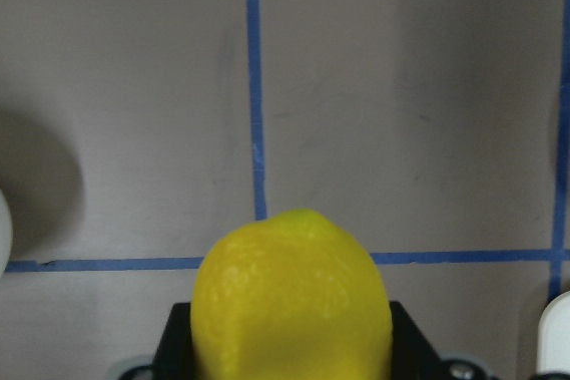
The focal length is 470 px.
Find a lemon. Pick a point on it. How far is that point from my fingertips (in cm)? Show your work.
Where the fingertips would meet: pixel (285, 325), depth ≈ 16.0 cm
Lemon: pixel (293, 318), depth ≈ 13.1 cm
Forward = object depth − fingertip depth = 13.1 − 16.0 = -2.9 cm
Right of the fingertips ≈ 0.0 cm
Down from the fingertips ≈ -1.3 cm
Straight-line distance = √(forward² + right² + down²) = √((-2.9)² + 0.0² + (-1.3)²) = 3.2 cm
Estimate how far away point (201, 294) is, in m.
0.143
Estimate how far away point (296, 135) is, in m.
0.366
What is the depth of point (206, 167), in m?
0.372
